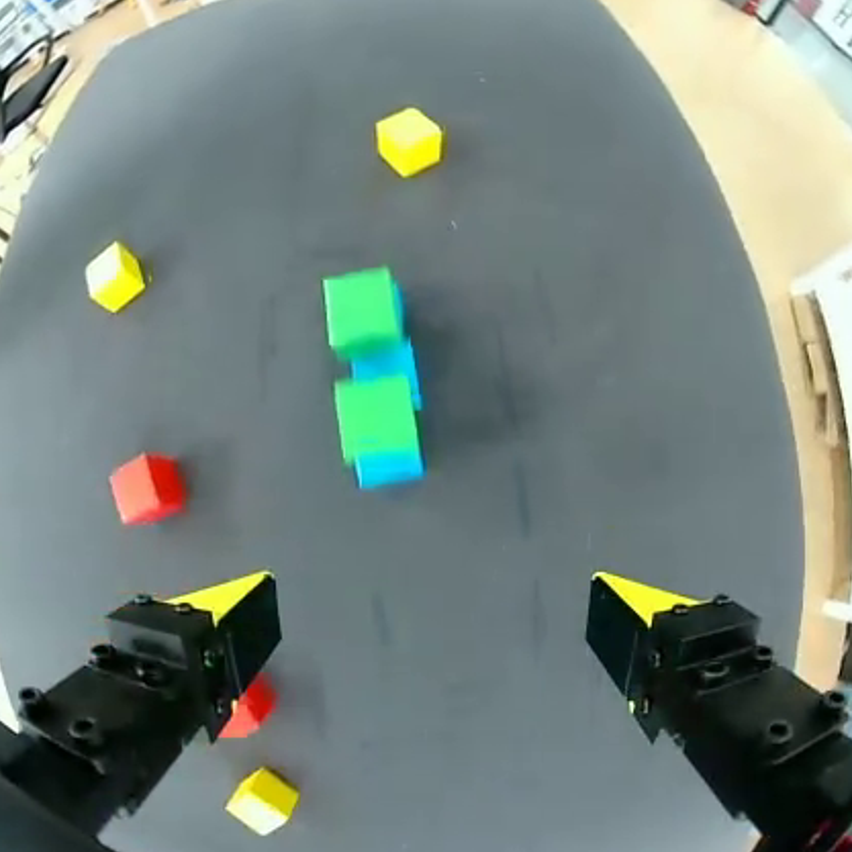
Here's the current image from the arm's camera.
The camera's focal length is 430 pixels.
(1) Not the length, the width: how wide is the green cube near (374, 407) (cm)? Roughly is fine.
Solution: 3 cm.
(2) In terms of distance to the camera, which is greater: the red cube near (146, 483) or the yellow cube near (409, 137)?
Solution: The yellow cube.
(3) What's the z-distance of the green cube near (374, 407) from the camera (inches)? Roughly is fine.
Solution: 7 in.
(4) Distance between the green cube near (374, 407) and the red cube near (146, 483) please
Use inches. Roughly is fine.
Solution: 5 in.
